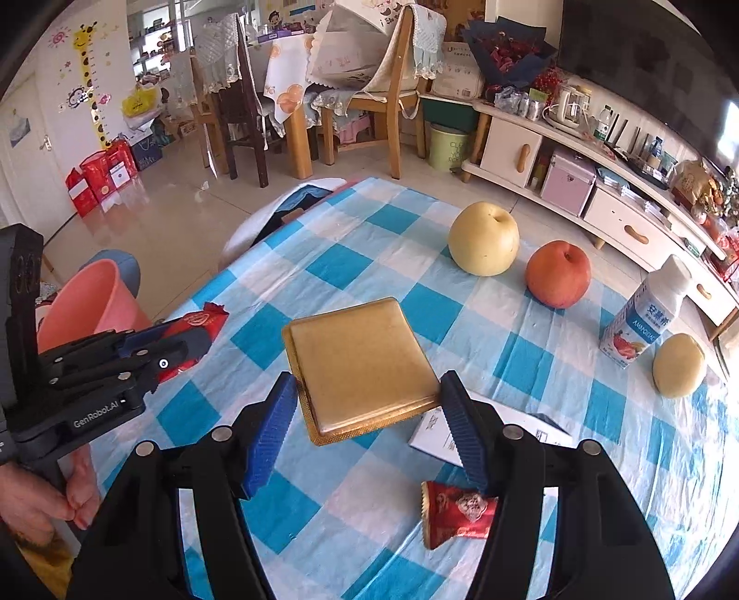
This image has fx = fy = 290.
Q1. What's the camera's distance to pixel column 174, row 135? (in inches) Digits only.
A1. 88.4

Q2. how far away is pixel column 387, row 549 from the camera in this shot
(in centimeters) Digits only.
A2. 14.8

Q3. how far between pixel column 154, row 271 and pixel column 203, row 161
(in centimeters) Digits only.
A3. 125.5

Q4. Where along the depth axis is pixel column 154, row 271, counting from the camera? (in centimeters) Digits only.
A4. 101.3

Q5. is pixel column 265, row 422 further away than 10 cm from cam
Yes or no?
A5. No

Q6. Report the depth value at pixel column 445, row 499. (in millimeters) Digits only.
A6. 154

